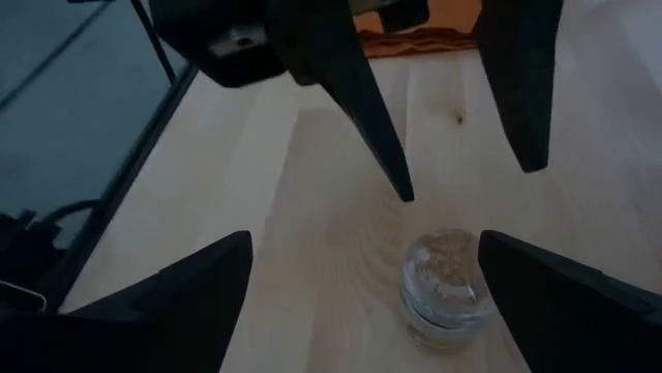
From the camera's point of view, is the point at (512, 259) more than 4.7 inches away? (yes/no)
=> no
Looking at this photo, what's the depth of the point at (227, 209) in inches?
=> Estimated at 9.1 inches.
Answer this for the image: the point at (310, 241) closer to the camera than the point at (213, 45)? (yes/no)
=> no
